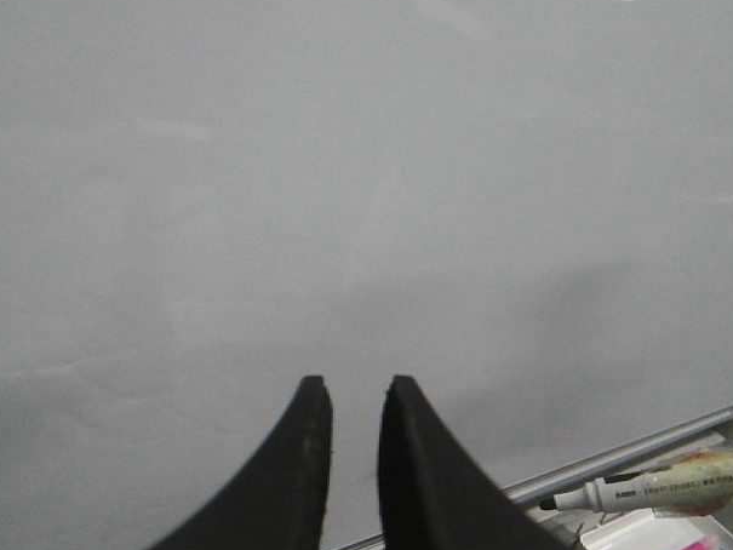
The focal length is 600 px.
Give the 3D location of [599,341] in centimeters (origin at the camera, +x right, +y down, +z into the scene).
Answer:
(16.3, 4.6, 42.5)

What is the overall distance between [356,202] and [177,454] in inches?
5.32

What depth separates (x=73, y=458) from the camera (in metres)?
0.238

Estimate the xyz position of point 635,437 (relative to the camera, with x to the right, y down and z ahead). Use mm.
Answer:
(235, 142, 536)

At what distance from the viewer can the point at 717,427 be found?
65.3 centimetres

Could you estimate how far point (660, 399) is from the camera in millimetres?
529

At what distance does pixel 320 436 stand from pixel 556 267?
29.0cm

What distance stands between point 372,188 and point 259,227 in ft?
0.171

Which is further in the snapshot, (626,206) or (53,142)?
(626,206)

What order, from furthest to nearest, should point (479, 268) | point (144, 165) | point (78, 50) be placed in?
point (479, 268)
point (144, 165)
point (78, 50)

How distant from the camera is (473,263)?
1.024 feet

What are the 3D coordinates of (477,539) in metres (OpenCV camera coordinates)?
(0.012, 0.029, 0.067)

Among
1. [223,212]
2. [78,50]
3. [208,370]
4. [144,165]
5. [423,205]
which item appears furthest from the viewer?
[423,205]

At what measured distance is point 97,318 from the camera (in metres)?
0.215

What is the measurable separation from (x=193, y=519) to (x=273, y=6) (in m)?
0.175

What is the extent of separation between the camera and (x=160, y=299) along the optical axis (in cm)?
22.5

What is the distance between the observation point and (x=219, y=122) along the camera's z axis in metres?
0.206

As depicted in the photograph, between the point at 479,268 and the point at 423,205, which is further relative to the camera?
the point at 479,268

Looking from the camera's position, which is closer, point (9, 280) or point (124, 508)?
point (9, 280)

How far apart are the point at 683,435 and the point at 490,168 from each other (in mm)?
447

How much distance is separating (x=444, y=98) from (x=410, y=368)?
0.480 feet

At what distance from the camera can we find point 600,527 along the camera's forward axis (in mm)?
651

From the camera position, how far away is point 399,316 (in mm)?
301
